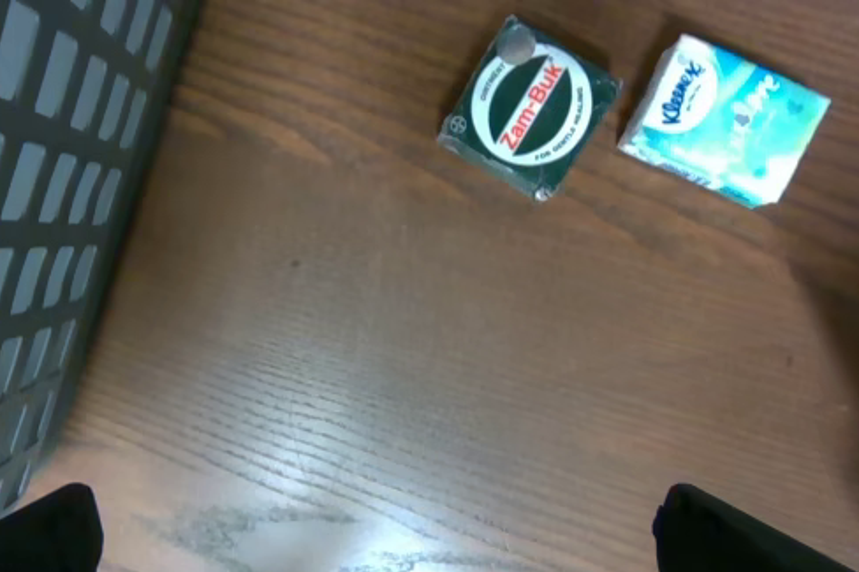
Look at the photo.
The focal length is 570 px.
[request] Which way is the Kleenex tissue pack from the fingertips, left or right, and how far?
A. 161 millimetres right
B. 161 millimetres left
[reply] A.
[request] What's the distance from the claw tips to the green Zam-Buk tin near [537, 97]?
A. 229 millimetres
B. 140 millimetres
[reply] A.
[request] Question for the scene: gripper goes 300 millimetres ahead in its facing direction — is the Kleenex tissue pack still beyond it?
A. Yes
B. No
[reply] B.
[request] In the camera's picture, would you move the gripper up or down to point at the Kleenex tissue pack?
A. down
B. up
[reply] B.
